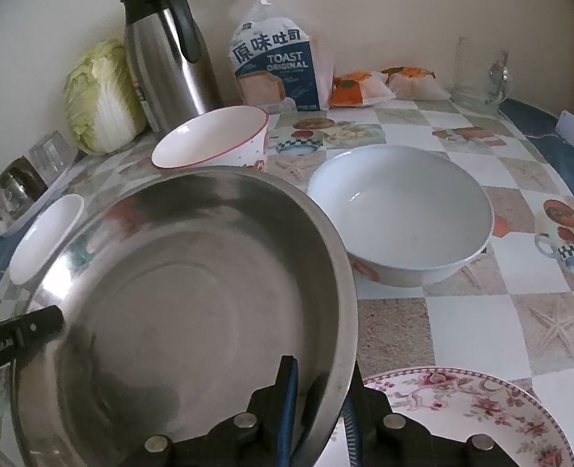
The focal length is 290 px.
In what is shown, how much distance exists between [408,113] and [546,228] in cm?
24.5

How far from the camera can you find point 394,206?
0.195 metres

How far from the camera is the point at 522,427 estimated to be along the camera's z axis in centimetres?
8.6

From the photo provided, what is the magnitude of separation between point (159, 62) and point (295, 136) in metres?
0.244

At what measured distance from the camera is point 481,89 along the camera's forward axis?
0.346 metres

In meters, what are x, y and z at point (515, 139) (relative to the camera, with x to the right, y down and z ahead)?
(0.306, -0.150, 0.301)

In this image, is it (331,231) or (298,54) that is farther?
(298,54)

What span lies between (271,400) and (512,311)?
173 mm

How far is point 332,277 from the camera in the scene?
0.127 meters

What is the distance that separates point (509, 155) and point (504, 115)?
15.5 cm

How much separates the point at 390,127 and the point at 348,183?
0.187 metres

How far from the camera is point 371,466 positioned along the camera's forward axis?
5.3 cm

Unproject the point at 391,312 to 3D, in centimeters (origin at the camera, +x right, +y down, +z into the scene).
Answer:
(6.6, 4.9, 17.0)

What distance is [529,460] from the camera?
0.075m

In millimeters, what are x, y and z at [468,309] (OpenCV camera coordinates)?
(118, 45, 160)

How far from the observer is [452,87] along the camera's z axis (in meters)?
0.422

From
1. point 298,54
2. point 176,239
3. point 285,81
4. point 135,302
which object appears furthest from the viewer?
point 285,81

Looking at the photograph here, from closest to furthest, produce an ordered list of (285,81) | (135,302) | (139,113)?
(135,302) < (285,81) < (139,113)

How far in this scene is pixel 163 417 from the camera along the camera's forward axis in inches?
5.08

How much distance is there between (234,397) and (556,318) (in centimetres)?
22.3

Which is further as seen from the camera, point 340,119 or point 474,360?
point 340,119

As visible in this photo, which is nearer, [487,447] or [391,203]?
[487,447]

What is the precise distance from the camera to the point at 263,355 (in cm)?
14.2
